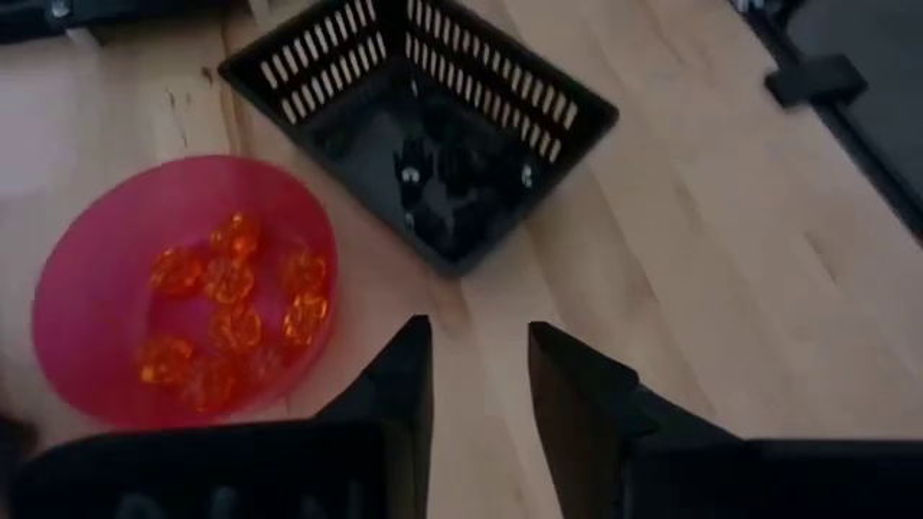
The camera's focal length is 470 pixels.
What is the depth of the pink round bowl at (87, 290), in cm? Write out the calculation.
Actual size ~ 11.8 cm
Edges: (36, 291), (336, 291)
Size in the image = 336 - 36 = 300 px
Depth = focal length * actual size / size in the image = 470 * 11.8 / 300 = 18.5 cm
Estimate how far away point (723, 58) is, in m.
0.297
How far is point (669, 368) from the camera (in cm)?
21.5
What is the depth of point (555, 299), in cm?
22.8
